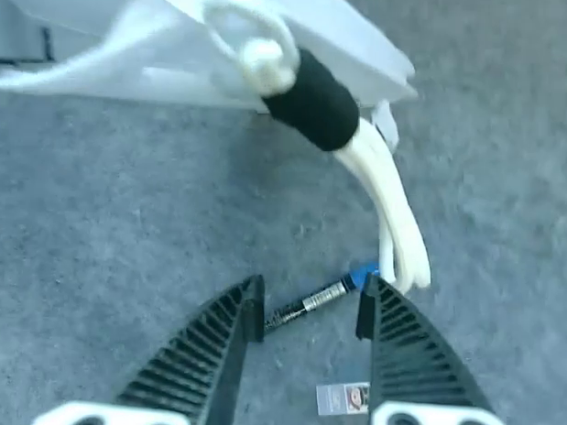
- farther object (the surface at [509, 269] | the surface at [397, 340]): the surface at [509, 269]
- farther object (the surface at [323, 365] | the surface at [207, 272]): the surface at [207, 272]
- the blue pen at [310, 304] distance from lens: 259 millimeters
- measured depth of the surface at [364, 197]: 273 millimeters
- the surface at [312, 183] range from camera: 287 millimeters
- distance from the blue pen at [310, 304] to the surface at [425, 137]: 132 millimeters
- range to the surface at [425, 137]: 269 millimeters
- the surface at [364, 197] → the surface at [323, 365] length: 110 millimeters
